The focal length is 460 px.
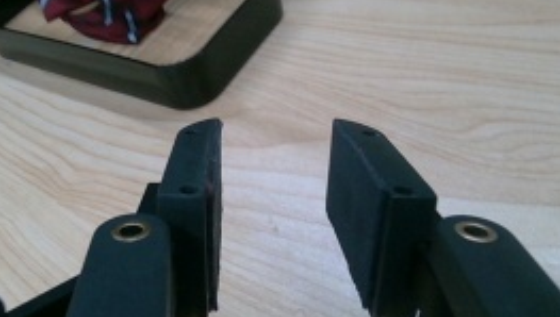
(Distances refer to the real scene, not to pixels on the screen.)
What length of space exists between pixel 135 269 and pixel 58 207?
0.168 m

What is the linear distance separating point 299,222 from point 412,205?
0.352ft

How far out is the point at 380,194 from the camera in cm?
7.7

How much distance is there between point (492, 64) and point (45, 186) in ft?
0.707

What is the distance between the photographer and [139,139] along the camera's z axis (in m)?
0.225

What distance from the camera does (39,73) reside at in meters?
0.281

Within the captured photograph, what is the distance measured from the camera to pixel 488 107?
7.81 inches

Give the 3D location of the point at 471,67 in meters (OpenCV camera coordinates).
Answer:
(0.085, -0.041, 0.214)

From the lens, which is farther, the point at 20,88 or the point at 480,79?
the point at 20,88

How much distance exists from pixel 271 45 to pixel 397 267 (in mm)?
191

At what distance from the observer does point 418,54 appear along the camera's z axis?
226 millimetres

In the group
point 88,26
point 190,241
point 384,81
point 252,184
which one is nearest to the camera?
point 190,241

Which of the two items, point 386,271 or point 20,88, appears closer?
point 386,271

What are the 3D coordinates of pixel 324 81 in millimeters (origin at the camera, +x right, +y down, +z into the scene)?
(21, -37, 226)

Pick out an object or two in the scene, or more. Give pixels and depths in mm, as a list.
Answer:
- black tray [139, 69]: 218 mm

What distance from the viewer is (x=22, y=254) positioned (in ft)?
0.637

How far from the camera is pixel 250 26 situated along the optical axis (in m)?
0.237

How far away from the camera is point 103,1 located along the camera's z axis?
0.960 feet
